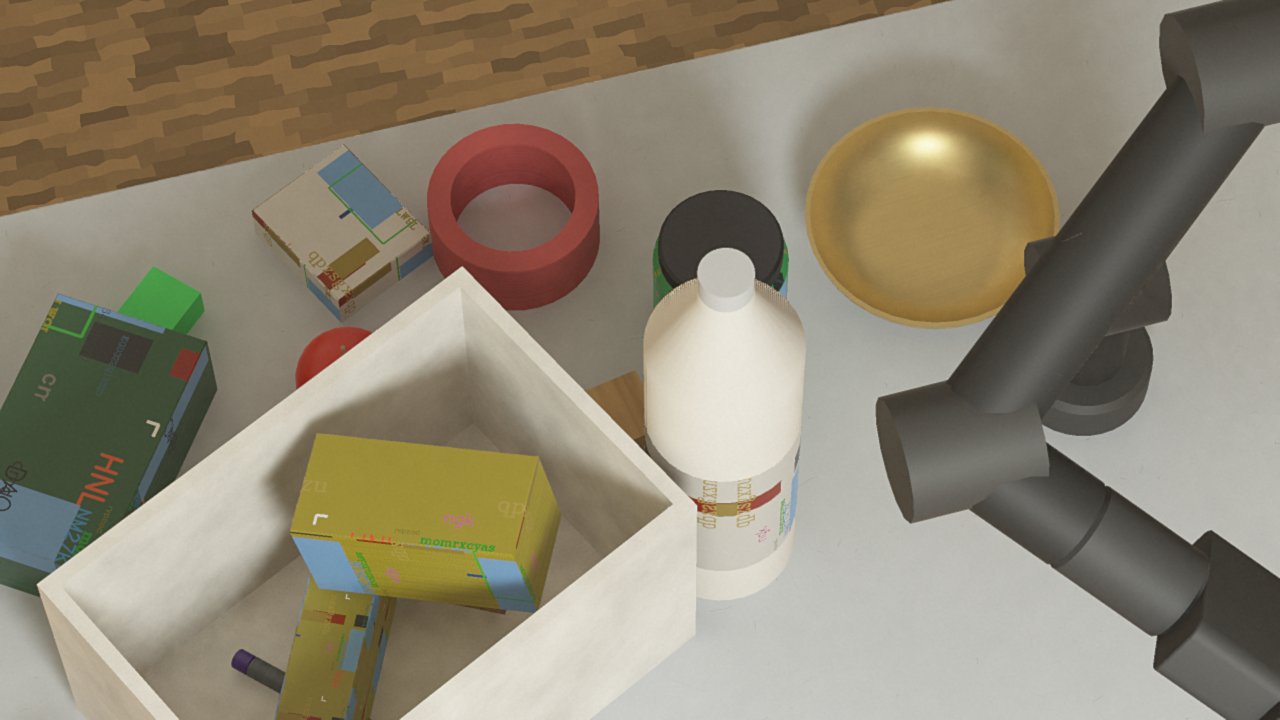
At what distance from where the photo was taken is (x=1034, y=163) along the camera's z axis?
244.8 centimetres

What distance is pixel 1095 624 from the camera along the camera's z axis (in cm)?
234.1

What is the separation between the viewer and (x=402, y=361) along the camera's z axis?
7.459 ft

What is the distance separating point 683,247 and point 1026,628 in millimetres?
299

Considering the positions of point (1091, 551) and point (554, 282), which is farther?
point (554, 282)

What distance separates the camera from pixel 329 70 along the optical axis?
3.527 meters

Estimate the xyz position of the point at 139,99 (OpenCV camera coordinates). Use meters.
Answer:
(-0.439, -0.228, 3.514)

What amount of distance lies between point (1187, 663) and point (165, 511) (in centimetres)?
58.9

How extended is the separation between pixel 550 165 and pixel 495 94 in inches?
42.09

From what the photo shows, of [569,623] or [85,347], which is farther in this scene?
[85,347]

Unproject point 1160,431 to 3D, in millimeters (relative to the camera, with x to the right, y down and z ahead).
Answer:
(312, 43, 2401)

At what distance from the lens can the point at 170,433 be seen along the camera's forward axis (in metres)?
2.349

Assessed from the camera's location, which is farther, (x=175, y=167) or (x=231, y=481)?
(x=175, y=167)

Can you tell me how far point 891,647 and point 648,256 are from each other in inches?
11.75

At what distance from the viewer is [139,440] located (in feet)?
7.655

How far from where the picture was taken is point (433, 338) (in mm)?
2281

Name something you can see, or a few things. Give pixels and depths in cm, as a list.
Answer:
- bottle (729, 418): 214.8 cm

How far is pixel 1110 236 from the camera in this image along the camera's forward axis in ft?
6.243
